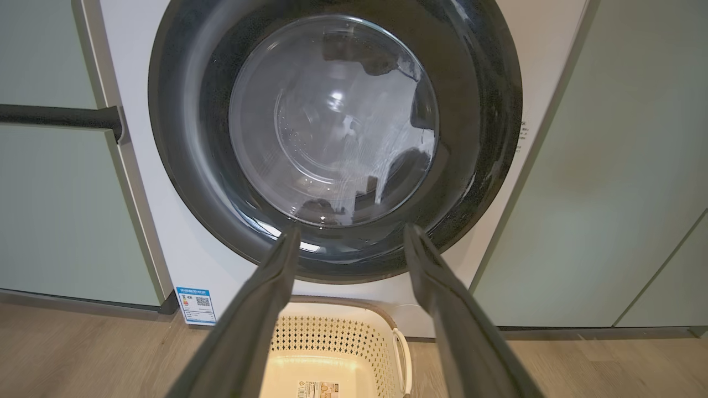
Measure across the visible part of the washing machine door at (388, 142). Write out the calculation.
Physical span ≈ 46.2 cm
Endpoints: (156, 142), (516, 142)
Span in the image = 516 − 156 = 360 px
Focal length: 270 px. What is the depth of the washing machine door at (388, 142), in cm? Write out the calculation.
Depth = focal length × physical span ÷ span in the image = 270 × 46.2 ÷ 360 = 34.6 cm
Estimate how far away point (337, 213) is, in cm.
44.8
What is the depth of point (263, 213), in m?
0.425
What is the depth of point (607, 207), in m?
0.446
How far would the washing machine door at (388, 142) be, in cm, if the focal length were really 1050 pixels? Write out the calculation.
Depth = focal length × physical span ÷ span in the image = 1050 × 46.2 ÷ 360 = 134.8 cm
